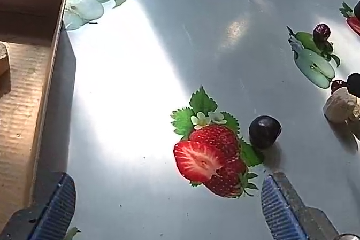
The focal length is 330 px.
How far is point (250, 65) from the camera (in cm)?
31.4
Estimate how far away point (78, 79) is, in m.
0.251
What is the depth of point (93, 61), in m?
0.266
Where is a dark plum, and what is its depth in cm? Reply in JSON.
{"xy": [264, 131], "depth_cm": 24.8}
